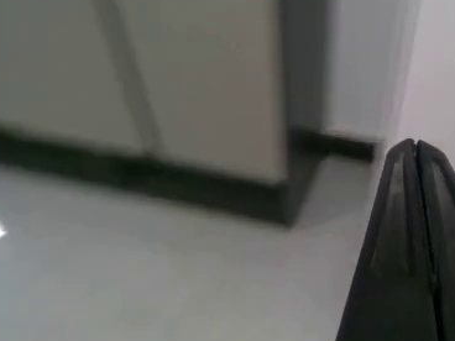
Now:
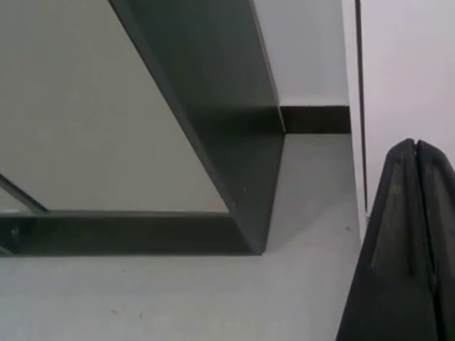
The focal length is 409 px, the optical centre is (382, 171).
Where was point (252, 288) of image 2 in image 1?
[278, 257]
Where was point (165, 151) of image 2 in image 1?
[256, 131]
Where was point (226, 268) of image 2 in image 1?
[261, 240]
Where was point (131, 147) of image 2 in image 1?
[236, 124]
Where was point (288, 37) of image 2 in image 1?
[344, 83]
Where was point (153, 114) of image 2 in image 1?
[260, 103]
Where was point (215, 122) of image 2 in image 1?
[290, 121]
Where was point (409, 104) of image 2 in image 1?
[419, 125]
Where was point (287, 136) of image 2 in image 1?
[324, 158]
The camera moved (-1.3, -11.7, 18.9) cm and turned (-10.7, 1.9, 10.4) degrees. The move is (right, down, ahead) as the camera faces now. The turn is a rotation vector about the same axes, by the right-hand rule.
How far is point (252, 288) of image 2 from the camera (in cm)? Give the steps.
In image 1: (278, 257)
Lens distortion: small
With the camera's turn undone = (278, 257) rotated by (10.7, -1.9, -10.4) degrees = (276, 198)
Disparity in y = 198 - 288 = -90 px
Pixels from centre = 198 - 171 = 27 px
Depth = (focal length × move down - pixels from centre × move ahead) / disparity = (409 × (-11.7) - 27 × 18.9) / (-90) = (-4785.3 - 510.3) / (-90) = -5295.6 / (-90) = 58.8 cm
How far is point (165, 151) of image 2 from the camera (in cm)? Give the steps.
In image 1: (256, 131)
Lens distortion: small
With the camera's turn undone = (256, 131) rotated by (10.7, -1.9, -10.4) degrees = (224, 77)
Disparity in y = 77 - 151 = -74 px
Pixels from centre = 77 - 171 = -94 px
Depth = (focal length × move down - pixels from centre × move ahead) / disparity = (409 × (-11.7) - (-94) × 18.9) / (-74) = (-4785.3 - (-1776.6)) / (-74) = -3008.7 / (-74) = 40.7 cm
